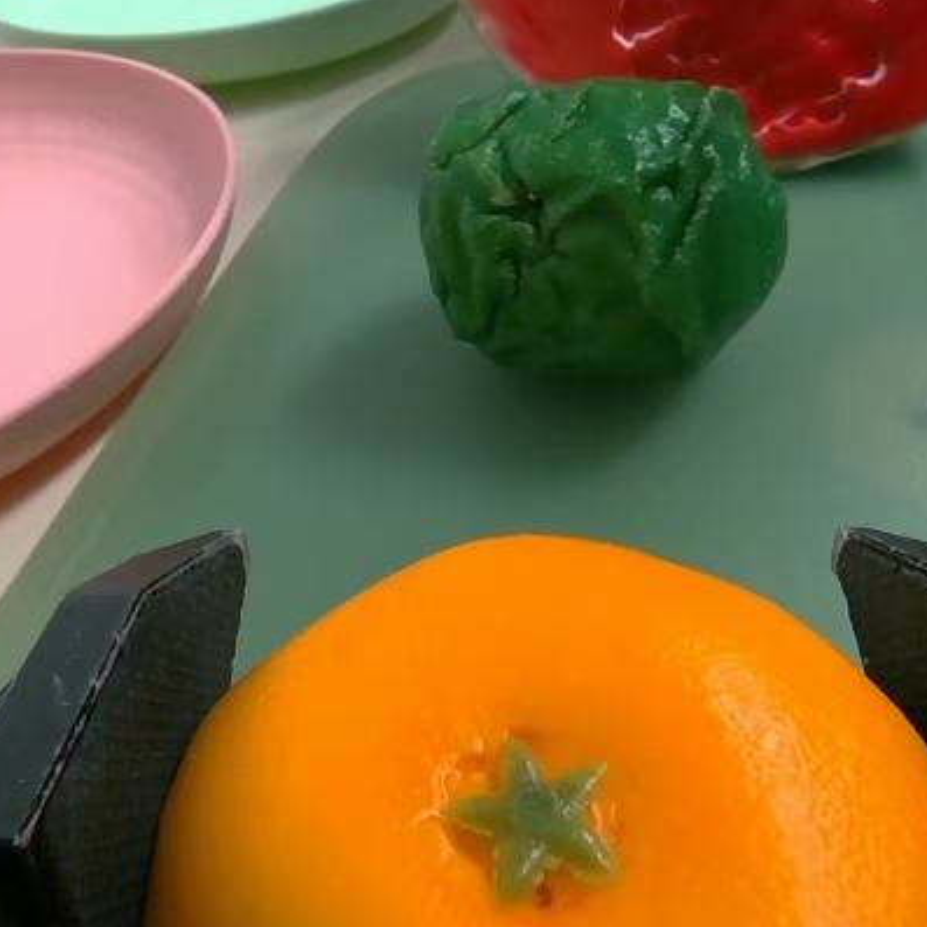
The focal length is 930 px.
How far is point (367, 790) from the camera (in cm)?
6.7
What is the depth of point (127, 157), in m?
0.25
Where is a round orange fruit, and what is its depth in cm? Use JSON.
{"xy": [559, 790], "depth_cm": 6.6}
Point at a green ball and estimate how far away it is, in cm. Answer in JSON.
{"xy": [601, 213], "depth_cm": 13.6}
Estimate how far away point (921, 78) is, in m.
0.20
